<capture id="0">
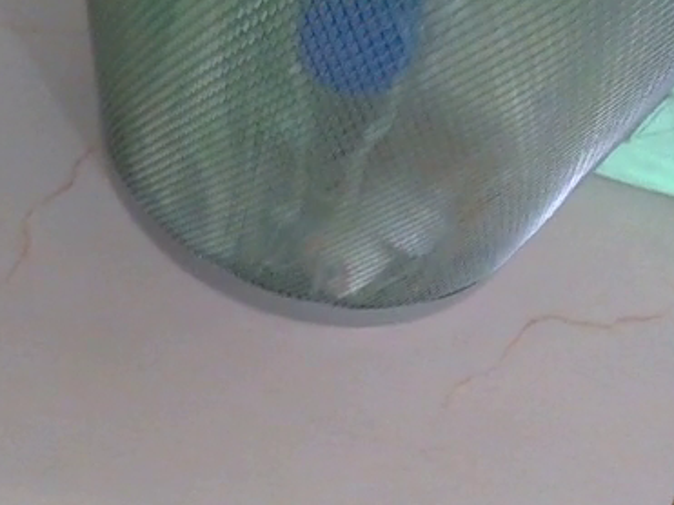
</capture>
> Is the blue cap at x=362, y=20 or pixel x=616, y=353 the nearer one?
blue cap at x=362, y=20
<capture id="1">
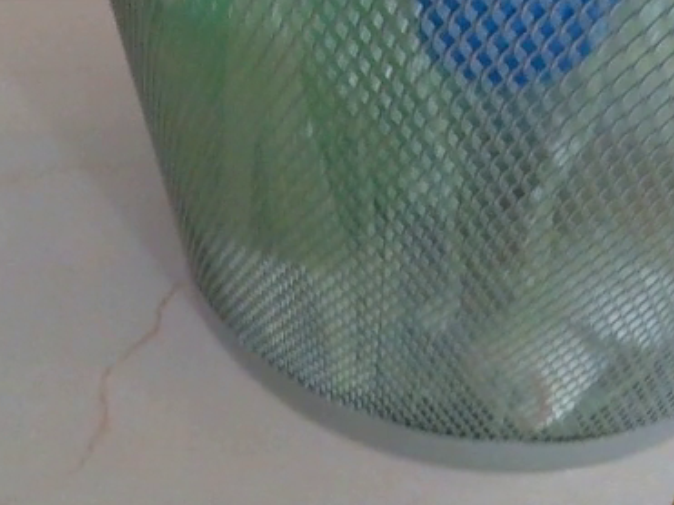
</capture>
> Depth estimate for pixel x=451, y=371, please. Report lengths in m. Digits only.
0.17
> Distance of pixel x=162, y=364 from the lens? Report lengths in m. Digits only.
0.23
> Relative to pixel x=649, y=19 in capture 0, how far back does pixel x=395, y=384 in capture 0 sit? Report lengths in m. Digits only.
0.13
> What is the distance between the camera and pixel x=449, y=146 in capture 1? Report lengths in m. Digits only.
0.12
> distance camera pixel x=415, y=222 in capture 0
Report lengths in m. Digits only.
0.24
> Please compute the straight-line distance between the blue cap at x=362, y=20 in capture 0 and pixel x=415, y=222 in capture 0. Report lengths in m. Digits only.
0.08
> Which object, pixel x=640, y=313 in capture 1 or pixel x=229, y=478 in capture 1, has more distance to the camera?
pixel x=229, y=478 in capture 1
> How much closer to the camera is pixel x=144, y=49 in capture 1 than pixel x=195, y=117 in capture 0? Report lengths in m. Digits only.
0.06
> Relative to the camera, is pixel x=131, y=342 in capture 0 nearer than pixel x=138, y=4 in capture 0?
No
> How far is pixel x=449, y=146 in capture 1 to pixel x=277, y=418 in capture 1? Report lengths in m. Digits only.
0.12
